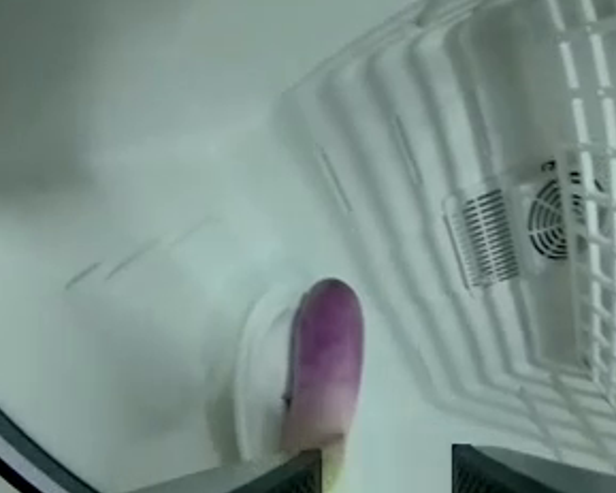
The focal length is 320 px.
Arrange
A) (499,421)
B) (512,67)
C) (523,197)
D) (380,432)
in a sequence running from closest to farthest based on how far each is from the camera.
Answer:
(512,67) → (523,197) → (499,421) → (380,432)

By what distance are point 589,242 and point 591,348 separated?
0.415 ft

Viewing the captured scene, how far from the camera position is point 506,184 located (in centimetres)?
22.7

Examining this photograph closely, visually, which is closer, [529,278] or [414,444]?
[529,278]

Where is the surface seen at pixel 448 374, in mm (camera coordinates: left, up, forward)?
(-149, -139, 307)

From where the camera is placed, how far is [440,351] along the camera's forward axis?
29.8cm

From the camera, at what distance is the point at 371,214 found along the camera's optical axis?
25.6 cm

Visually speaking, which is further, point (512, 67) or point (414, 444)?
point (414, 444)

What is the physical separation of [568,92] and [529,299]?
0.20 metres

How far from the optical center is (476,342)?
0.949ft

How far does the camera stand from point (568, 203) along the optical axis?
0.660ft

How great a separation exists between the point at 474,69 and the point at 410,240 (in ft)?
0.47

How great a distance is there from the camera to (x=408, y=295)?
0.917 ft

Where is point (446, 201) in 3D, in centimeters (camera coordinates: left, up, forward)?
(-10.9, 3.9, 24.3)

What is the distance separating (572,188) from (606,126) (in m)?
0.07

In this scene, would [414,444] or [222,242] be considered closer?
[222,242]

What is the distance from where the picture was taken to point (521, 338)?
0.28 meters

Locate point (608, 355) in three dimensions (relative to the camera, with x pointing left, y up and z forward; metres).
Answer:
(-0.257, -0.090, 0.191)

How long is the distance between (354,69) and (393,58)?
2.8 cm

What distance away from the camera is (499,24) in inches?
7.12

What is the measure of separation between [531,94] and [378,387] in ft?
1.02

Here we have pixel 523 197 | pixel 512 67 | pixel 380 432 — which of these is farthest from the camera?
pixel 380 432

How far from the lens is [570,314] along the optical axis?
253 millimetres
